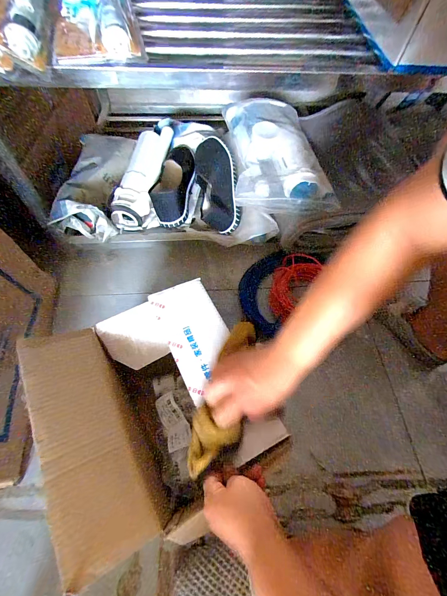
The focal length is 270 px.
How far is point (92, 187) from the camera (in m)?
0.653
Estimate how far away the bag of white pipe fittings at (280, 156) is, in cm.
65.7
